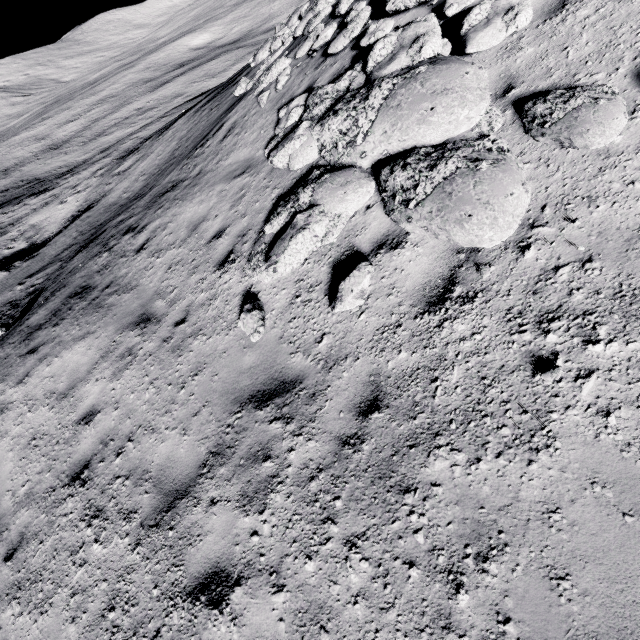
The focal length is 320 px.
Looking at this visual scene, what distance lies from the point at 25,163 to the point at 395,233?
4105 inches

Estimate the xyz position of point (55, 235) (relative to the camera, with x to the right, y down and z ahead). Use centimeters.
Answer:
(-1617, -517, 1956)

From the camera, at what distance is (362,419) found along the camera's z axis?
3264 mm

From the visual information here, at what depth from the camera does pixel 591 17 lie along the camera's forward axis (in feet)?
12.5

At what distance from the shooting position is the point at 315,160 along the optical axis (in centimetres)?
585

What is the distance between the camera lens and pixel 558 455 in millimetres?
2375

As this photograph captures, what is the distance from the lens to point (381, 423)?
3.15 metres

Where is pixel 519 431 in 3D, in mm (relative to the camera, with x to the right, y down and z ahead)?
(1588, 887, 2547)

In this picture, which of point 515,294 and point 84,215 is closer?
point 515,294

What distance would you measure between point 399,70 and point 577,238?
12.7ft

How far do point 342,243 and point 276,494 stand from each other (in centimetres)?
323

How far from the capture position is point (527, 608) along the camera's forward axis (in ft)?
6.77

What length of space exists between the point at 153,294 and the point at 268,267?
3.65 m

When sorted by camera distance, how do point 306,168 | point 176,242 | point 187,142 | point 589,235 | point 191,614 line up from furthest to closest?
point 187,142
point 176,242
point 306,168
point 191,614
point 589,235

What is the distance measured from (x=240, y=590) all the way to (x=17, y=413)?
6.83 m

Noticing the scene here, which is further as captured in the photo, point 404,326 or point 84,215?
point 84,215

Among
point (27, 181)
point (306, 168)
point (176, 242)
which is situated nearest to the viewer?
point (306, 168)

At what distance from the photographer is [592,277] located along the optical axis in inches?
108

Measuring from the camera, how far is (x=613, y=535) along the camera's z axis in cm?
204

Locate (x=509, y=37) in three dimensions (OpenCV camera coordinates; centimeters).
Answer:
(260, -387, 439)

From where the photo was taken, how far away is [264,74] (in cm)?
969

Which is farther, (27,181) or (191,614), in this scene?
(27,181)

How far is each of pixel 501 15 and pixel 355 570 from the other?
6.72 m
